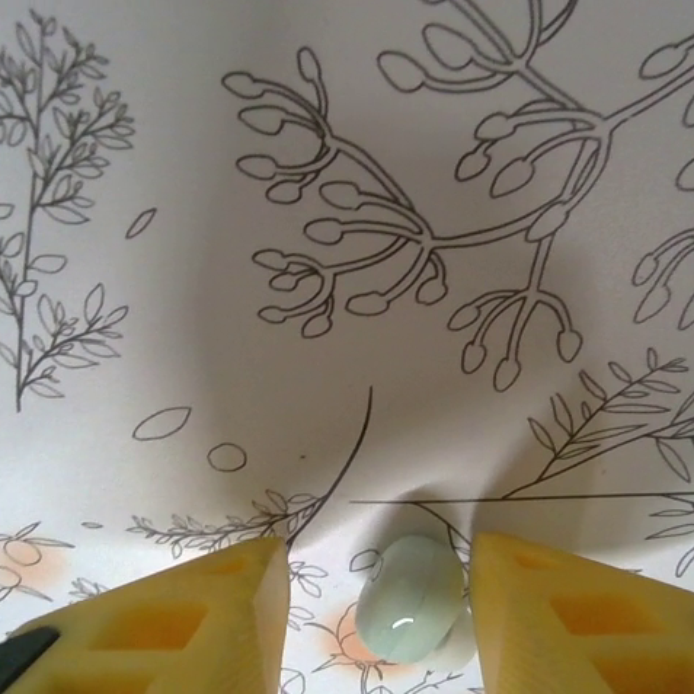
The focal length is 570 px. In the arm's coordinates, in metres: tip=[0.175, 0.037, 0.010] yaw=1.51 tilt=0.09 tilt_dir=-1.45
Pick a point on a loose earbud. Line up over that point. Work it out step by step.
Loose earbud: at (411, 604)
Where the gripper would land: (379, 560)
Error right in the image ~ 0.005 m
Error up in the image ~ -0.004 m
Image right, in the arm's axes = (cos(yaw), sin(yaw)) = (cos(1.51), sin(1.51)) = (0.061, 0.998)
Image up, in the arm's axes = (-sin(yaw), cos(yaw)) = (-0.998, 0.061)
Move = error right * image right + error up * image up = 0.005 * (0.061, 0.998) + (-0.004) * (-0.998, 0.061) = (0.004, 0.005) m
New position = tip + move = (0.175, 0.037) + (0.004, 0.005) = (0.179, 0.042) m
Distance to move = sqrt(0.004**2 + 0.005**2) = 0.006 m
Lined up to begin with (within 0.02 m)? 0.006 < 0.02, so yes
